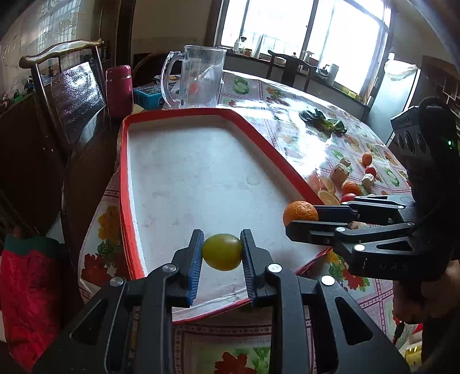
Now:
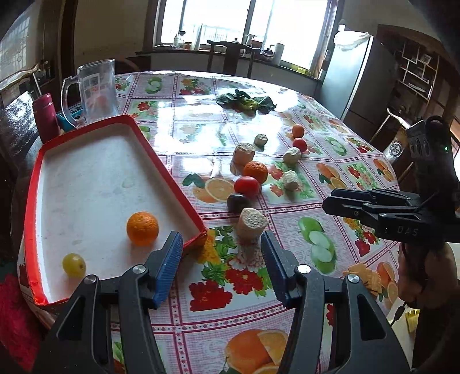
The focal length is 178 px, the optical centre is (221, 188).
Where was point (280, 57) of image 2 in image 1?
[334, 79]
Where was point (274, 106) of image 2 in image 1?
[345, 130]
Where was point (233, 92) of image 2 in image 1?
[313, 110]
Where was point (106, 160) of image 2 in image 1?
[217, 150]
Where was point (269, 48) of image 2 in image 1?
[325, 68]
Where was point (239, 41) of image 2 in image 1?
[297, 56]
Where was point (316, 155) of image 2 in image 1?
[380, 183]
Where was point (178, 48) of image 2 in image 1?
[239, 53]
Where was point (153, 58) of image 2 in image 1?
hidden
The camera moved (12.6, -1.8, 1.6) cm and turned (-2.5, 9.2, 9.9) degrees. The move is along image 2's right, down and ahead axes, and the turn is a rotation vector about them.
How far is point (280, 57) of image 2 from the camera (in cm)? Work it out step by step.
Match in image 1: (334, 79)
Lens distortion: too large to triangulate
Depth: about 134.4 cm
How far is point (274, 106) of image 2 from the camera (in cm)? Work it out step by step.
Match in image 1: (345, 130)
Lens distortion: too large to triangulate
Depth: about 48.4 cm
